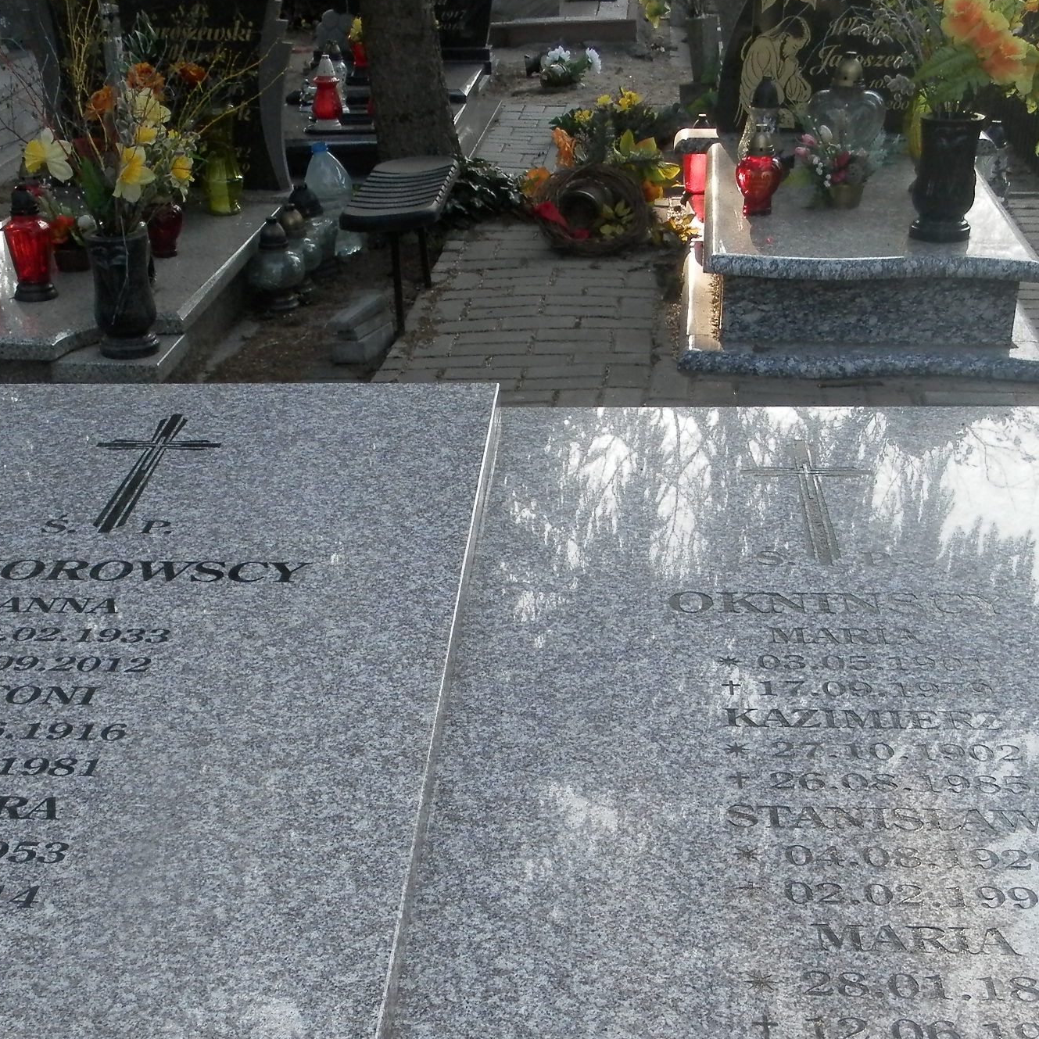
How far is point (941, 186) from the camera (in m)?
3.810
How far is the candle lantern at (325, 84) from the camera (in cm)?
568.9
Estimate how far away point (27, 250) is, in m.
3.894
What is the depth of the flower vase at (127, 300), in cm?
371.3
